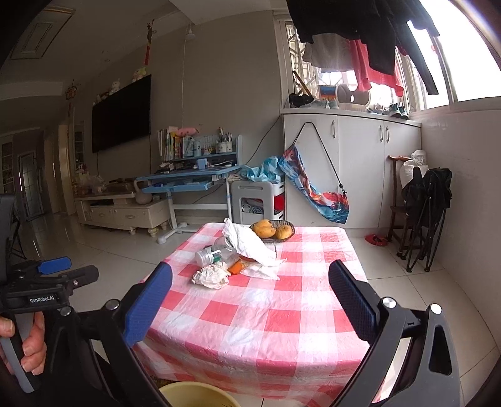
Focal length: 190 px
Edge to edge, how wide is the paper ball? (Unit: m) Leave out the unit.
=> 0.05
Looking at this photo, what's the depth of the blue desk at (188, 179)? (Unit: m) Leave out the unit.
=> 1.32
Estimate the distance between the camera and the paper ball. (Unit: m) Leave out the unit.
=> 0.37
